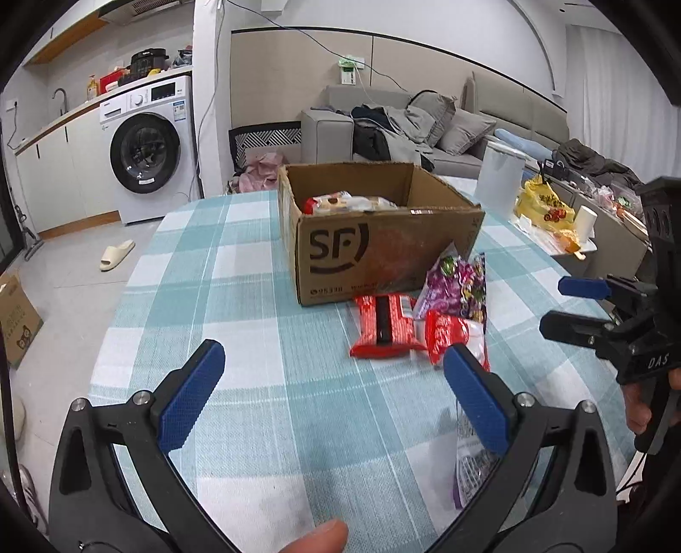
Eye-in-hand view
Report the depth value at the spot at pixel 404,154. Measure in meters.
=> ~1.60 meters
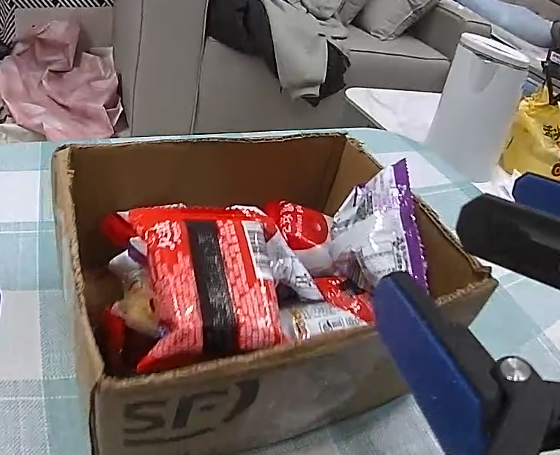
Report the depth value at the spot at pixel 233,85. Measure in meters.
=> ~1.69 meters
